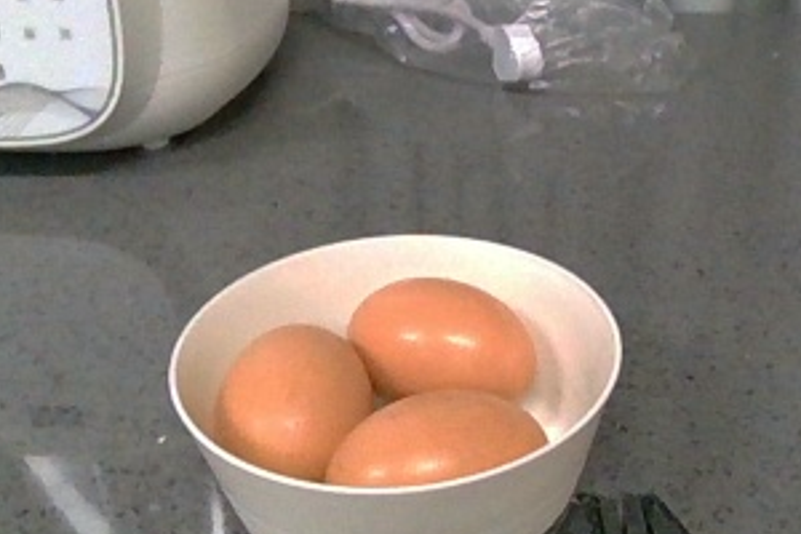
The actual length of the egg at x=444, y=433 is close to 50mm.
